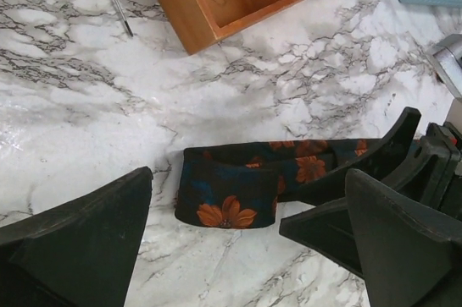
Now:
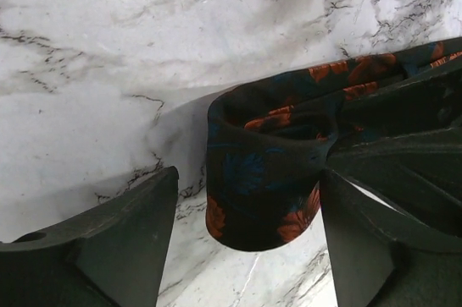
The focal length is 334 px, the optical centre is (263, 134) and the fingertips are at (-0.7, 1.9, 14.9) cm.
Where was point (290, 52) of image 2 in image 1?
[252, 122]
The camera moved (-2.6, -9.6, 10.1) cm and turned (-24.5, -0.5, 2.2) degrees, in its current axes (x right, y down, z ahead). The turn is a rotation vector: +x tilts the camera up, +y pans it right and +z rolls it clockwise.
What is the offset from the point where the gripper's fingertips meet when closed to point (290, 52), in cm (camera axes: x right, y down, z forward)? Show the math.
Same point in image 1: (252, 122)
Lens distortion: small
Corrected for the turn = (252, 122) rotated by (24.5, 0.5, -2.2) degrees = (250, -32)
Shift in y = -32 - 52 = -84 px
Pixels from centre = -32 - 134 = -166 px
Depth = (focal length * move down - pixels from centre * move ahead) / shift = (334 * (-9.6) - (-166) * 10.1) / (-84) = (-3206.4 - (-1676.6)) / (-84) = -1529.8 / (-84) = 18.2 cm
Right of the camera = (x - centre x) * depth / focal length = (290 - 263) * 18.2 / 334 = 1.5 cm
Down from the camera = (y - centre y) * depth / focal length = (52 - 134) * 18.2 / 334 = -4.5 cm
Offset = (right, down, depth) - fingertips = (1.5, -4.5, 18.2) - (-0.7, 1.9, 14.9) = (2.2, -6.4, 3.3) cm
Between the fingers? no
